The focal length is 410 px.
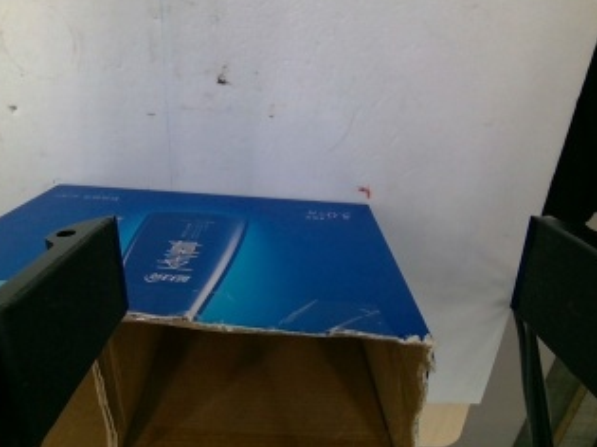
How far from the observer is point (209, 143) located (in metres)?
0.307

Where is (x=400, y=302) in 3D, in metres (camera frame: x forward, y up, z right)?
(0.203, -0.039, 0.050)

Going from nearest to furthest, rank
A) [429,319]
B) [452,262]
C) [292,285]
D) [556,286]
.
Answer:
[556,286] < [292,285] < [452,262] < [429,319]

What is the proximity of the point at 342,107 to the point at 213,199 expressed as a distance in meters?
0.118

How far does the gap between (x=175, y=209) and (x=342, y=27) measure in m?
0.170

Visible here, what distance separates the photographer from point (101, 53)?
279mm

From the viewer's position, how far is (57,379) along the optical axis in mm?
71

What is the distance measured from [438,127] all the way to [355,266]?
0.142 metres

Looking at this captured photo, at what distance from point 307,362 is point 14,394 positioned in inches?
9.74

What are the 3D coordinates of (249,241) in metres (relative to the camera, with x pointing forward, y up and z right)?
(0.250, -0.011, -0.030)

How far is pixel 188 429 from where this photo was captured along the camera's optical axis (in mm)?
235

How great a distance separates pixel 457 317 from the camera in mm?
380

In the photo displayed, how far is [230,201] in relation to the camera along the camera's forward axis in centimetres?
31.0

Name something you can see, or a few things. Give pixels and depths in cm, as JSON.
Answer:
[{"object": "box", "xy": [260, 260], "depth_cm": 22.9}]

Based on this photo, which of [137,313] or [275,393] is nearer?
[137,313]

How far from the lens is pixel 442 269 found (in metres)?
0.359

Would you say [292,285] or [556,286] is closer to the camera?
[556,286]

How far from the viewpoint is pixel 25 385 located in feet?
0.207
